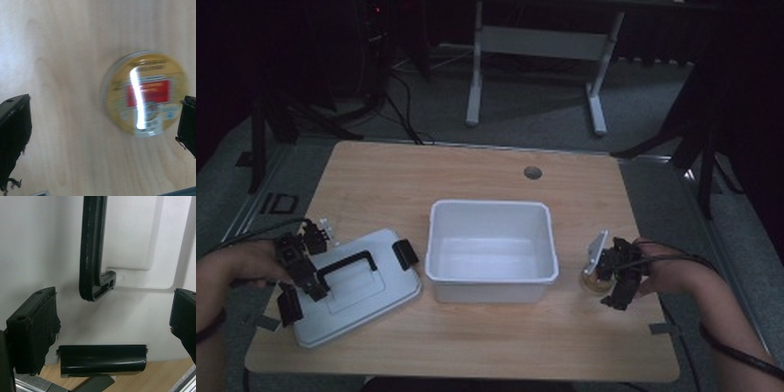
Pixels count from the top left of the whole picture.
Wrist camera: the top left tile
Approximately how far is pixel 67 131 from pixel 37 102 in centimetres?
3.8

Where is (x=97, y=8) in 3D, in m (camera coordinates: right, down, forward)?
(-0.001, -0.070, 0.144)

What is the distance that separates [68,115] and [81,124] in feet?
0.050

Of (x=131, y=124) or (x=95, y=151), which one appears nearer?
(x=131, y=124)

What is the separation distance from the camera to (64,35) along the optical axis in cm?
14.5

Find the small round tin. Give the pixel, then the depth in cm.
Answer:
(144,94), 14.9 cm

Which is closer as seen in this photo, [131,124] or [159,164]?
[131,124]

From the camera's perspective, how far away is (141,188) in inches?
8.15

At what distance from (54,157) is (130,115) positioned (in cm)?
8.3

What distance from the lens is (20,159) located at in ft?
0.548

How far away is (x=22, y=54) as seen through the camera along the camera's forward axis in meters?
0.142

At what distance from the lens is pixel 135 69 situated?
0.462 ft

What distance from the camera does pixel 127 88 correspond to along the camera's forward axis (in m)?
0.144

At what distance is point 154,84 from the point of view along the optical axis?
0.485 feet

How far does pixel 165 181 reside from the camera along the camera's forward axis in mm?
211

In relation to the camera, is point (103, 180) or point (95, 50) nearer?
point (95, 50)

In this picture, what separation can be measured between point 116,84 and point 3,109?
88 mm

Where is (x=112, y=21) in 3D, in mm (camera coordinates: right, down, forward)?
(12, -62, 149)
